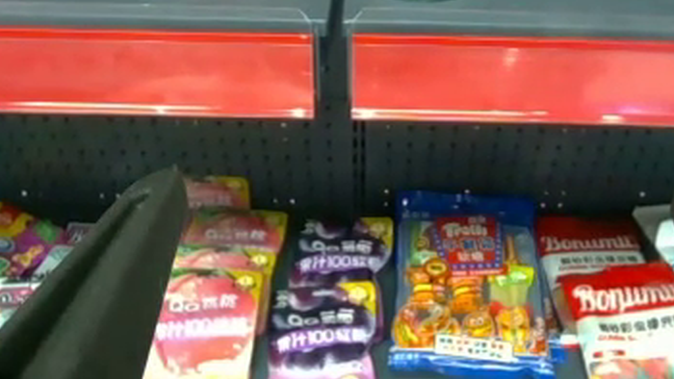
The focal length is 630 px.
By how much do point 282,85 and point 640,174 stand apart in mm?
579

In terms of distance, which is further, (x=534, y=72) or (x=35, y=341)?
(x=534, y=72)

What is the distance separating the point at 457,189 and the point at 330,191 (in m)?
0.155

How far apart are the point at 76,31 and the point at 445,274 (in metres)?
0.454

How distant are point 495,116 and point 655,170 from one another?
524mm

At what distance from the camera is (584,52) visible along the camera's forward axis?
11.25 inches

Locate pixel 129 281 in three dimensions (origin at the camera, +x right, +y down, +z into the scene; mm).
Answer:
(-31, 14, 97)

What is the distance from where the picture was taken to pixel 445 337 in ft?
1.977

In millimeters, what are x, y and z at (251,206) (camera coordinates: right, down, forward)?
(-103, 24, 790)

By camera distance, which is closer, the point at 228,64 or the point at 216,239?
the point at 228,64

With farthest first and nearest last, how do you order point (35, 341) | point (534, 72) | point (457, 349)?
1. point (457, 349)
2. point (534, 72)
3. point (35, 341)

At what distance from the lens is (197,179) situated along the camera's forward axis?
76.7 centimetres

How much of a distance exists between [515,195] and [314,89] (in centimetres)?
51.1

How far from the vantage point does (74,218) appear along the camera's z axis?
2.667 ft

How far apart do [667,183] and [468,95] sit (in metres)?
0.557

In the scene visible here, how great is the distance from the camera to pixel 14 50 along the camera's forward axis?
1.022ft

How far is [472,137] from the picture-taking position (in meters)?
0.702

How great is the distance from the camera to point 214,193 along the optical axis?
0.771m

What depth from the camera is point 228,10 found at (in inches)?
12.00

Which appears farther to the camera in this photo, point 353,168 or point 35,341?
point 353,168

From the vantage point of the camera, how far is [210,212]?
0.769 meters

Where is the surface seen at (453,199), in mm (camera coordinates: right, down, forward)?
(140, 13, 732)

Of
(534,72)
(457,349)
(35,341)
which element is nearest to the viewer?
(35,341)
